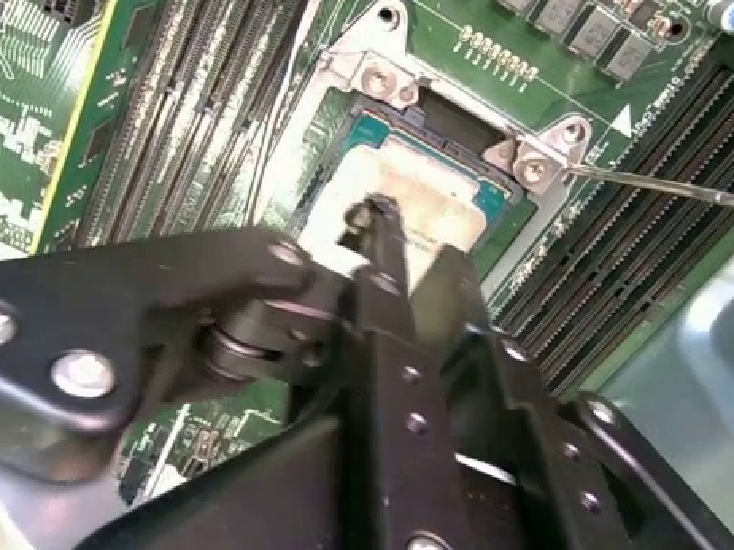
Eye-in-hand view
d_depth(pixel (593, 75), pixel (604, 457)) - 5.0 centimetres.
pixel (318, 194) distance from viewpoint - 16.9 centimetres.
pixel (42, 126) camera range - 16.9 centimetres.
